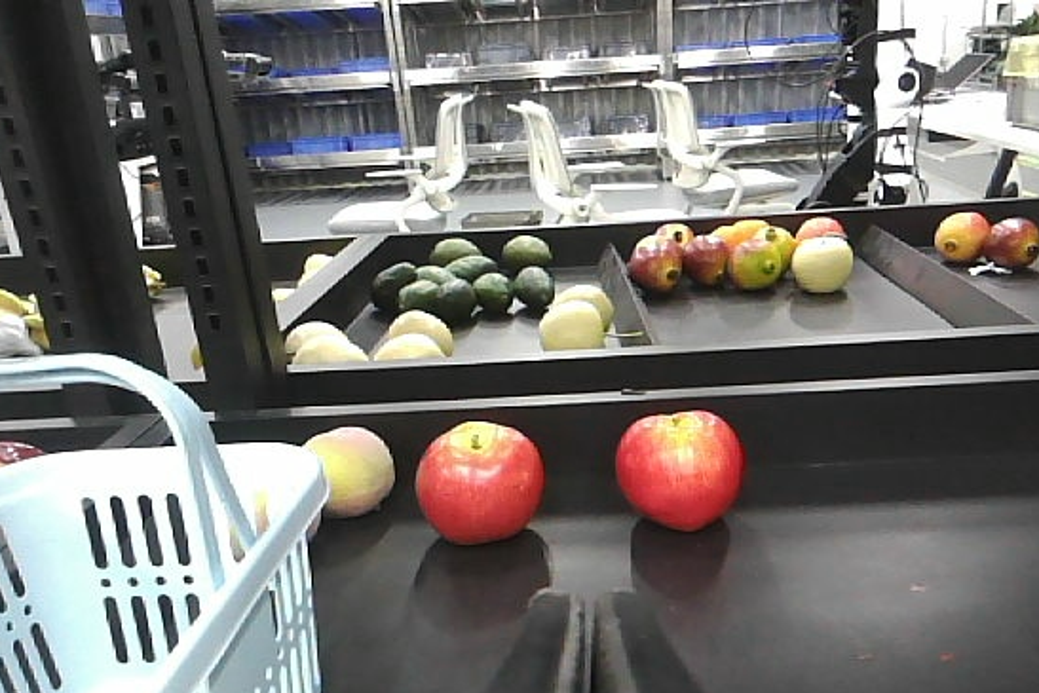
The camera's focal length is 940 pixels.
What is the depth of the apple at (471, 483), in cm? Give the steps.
Physical span ~ 9.7 cm
Edges: (415, 483), (544, 483)
Span in the image = 544 - 415 = 129 px
Distance = focal length * physical span / span in the image = 940 * 9.7 / 129 = 70.7 cm
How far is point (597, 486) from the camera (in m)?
0.809
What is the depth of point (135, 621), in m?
0.565
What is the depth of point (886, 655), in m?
0.564
